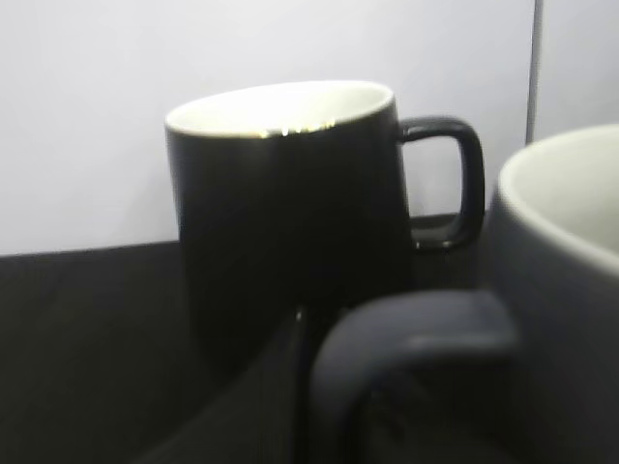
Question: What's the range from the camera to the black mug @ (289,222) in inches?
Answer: 5.5 inches.

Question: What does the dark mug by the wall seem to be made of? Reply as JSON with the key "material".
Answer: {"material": "ceramic"}

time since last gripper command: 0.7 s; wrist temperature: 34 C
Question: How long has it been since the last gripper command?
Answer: 0.7 s

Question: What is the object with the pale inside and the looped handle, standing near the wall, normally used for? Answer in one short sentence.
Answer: It is normally used for drinking hot drinks such as coffee or tea.

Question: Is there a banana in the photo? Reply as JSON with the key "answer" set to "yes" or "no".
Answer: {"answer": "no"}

